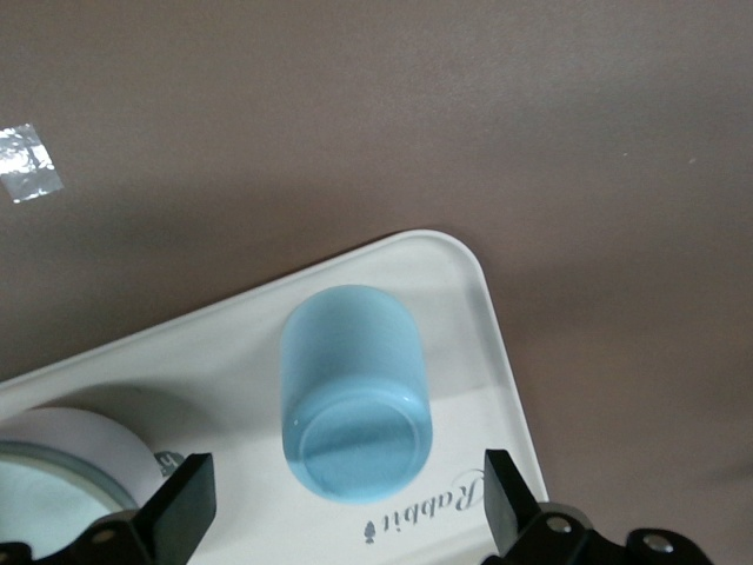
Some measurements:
With the gripper opened to 2.8 cm, will the light blue cup fit between the fingers? (yes/no)
Answer:
no
real length of the light blue cup? I need it in cm. Leave out the unit.
Answer:
10.2
Work out how far the light blue cup is from the camera's viewpoint. I need it in cm. Leave out the unit.
Answer:
16.6
